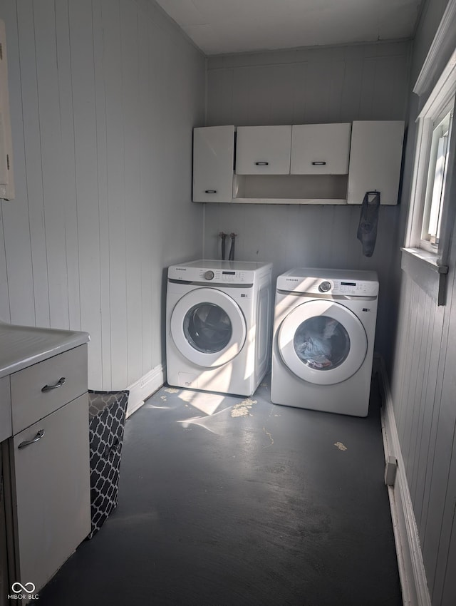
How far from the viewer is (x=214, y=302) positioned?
115 inches

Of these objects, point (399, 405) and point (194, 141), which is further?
point (194, 141)

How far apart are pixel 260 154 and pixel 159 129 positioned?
84 cm

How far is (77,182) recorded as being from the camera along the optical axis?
6.77ft

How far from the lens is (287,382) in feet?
9.48

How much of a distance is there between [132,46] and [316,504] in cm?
261

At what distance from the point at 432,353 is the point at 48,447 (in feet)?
4.26

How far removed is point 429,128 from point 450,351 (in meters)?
1.61

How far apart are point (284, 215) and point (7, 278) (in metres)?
2.44

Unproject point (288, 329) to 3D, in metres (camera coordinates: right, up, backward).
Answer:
(0.39, -0.17, -2.79)

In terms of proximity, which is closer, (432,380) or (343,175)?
(432,380)

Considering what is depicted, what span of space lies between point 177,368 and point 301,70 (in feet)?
8.31

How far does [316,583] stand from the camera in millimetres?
1489

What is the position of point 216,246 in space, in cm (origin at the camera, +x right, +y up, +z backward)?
(-11, 51, -383)

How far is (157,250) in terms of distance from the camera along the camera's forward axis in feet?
9.75

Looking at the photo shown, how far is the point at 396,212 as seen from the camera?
330cm

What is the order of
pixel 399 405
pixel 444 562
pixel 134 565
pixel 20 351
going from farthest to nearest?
1. pixel 399 405
2. pixel 134 565
3. pixel 20 351
4. pixel 444 562

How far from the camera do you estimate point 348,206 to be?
3.45 metres

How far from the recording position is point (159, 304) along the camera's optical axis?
3072mm

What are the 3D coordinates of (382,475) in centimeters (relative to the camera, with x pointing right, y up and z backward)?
(77, -86, -214)

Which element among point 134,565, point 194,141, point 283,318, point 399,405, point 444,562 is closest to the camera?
point 444,562

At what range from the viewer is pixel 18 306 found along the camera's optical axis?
1.75 metres

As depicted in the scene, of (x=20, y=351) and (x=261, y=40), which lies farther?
(x=261, y=40)
